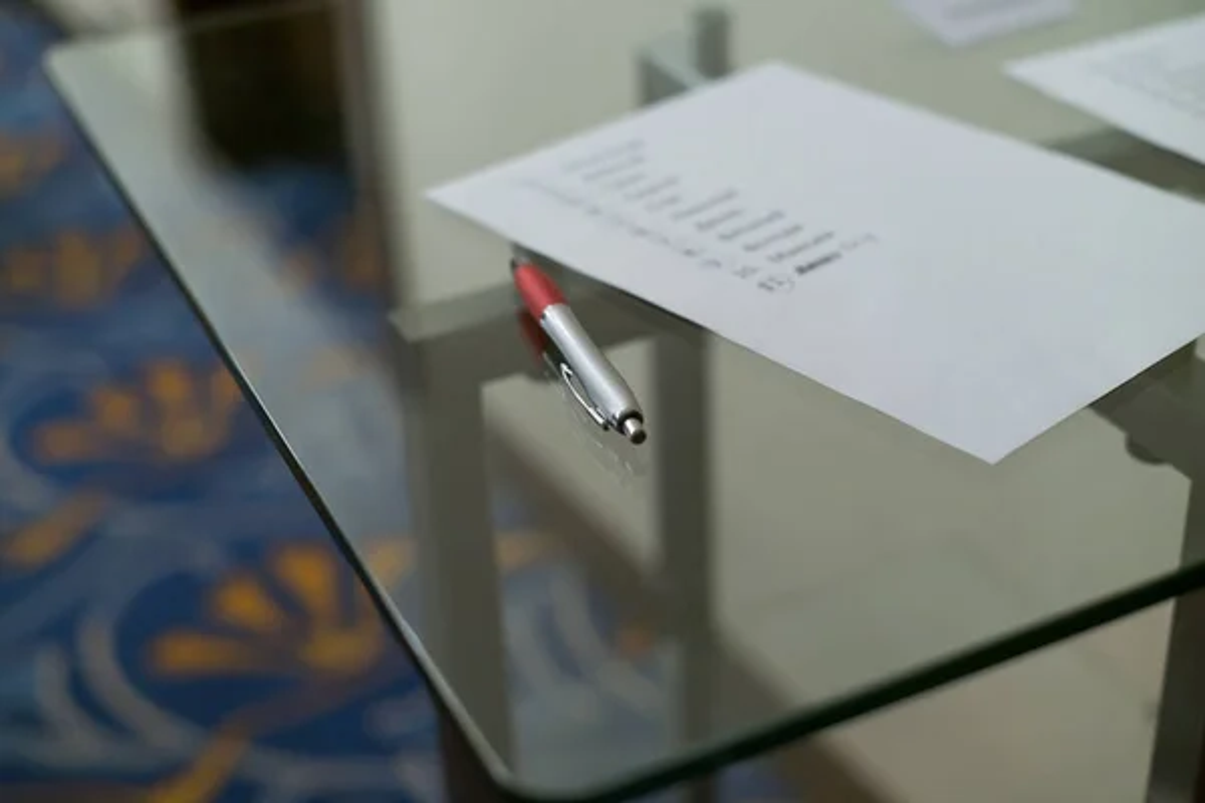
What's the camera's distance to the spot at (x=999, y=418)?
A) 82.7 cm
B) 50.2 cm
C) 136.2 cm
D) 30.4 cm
A) 82.7 cm
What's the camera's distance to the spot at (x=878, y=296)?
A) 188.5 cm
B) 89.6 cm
B) 89.6 cm
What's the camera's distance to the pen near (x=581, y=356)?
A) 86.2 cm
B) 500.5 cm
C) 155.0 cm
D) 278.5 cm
A) 86.2 cm
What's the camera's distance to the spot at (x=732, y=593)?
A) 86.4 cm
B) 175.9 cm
A) 86.4 cm
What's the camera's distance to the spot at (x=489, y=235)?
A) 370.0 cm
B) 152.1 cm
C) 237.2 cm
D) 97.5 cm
D) 97.5 cm
